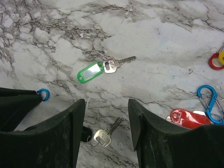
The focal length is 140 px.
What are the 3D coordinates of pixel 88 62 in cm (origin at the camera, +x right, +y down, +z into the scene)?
(-4.0, -3.7, 23.0)

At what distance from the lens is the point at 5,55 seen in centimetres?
26.8

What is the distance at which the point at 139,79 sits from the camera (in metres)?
0.208

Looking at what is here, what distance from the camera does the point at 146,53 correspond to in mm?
213

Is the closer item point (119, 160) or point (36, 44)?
point (119, 160)

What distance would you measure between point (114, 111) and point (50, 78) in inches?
4.98

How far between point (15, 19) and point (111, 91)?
0.254 metres

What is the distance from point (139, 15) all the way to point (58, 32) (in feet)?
0.482

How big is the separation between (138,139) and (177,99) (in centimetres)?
12.0

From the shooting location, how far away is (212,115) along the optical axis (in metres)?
0.180

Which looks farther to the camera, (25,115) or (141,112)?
(25,115)

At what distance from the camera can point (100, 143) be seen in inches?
7.98

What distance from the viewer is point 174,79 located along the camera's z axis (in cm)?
19.8

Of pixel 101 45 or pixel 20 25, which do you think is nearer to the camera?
pixel 101 45

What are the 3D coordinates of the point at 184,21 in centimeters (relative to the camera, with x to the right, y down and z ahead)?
(11.1, -9.8, 21.1)

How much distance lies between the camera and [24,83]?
0.813 feet

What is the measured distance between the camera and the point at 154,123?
0.268ft
